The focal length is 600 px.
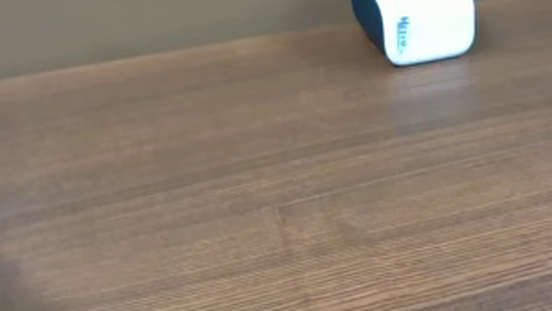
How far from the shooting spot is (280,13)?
25.26 inches

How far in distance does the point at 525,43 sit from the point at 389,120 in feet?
0.634

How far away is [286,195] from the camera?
40.5 centimetres

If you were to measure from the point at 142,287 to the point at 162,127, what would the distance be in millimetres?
175

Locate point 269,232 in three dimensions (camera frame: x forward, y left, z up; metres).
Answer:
(0.377, 0.004, -0.047)

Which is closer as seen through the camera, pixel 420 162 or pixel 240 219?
pixel 240 219

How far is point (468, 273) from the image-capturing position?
336 mm

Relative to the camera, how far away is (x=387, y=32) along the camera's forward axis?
1.726 feet

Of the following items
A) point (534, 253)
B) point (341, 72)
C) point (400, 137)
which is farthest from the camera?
point (341, 72)

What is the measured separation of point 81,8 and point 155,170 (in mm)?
245

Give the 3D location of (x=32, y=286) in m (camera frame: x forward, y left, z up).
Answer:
(0.356, 0.142, -0.076)

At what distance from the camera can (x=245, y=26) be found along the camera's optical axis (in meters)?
0.641

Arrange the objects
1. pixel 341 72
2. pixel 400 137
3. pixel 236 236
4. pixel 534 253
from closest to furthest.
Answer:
pixel 534 253 → pixel 236 236 → pixel 400 137 → pixel 341 72

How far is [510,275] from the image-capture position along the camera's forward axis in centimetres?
33.2

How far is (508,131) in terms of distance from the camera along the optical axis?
444 millimetres

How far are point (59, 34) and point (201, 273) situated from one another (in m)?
0.361

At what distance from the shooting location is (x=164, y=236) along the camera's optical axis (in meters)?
0.382

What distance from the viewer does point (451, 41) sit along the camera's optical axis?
53.9 cm

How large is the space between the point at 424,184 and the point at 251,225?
0.389 feet

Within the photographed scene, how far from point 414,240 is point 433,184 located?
56 mm

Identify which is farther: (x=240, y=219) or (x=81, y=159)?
(x=81, y=159)

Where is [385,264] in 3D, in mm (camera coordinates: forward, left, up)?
(347, -62, -61)

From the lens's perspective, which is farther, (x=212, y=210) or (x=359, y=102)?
(x=359, y=102)
